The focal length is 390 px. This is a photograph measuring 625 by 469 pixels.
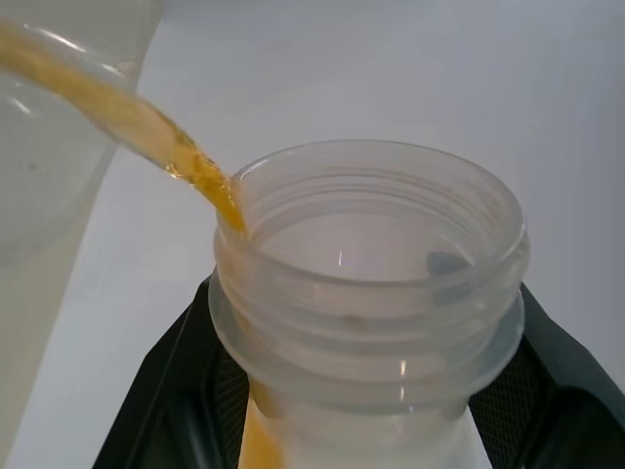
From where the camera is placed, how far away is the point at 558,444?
6.1cm

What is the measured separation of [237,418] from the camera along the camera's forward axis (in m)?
0.07

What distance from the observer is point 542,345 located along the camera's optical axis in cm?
6.4

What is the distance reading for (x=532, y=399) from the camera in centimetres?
6.3

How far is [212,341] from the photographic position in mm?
64

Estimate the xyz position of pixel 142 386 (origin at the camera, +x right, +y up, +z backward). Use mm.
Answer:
(-26, -24, -61)

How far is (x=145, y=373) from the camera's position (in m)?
0.06

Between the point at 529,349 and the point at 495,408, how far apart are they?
1.4cm

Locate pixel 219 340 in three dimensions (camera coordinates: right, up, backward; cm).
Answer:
(-1.5, -1.8, -6.5)

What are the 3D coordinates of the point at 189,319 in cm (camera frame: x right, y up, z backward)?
(-2.1, -1.5, -6.7)

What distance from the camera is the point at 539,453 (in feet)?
0.20

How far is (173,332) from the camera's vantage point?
66 mm

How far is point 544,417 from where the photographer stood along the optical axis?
0.06 meters
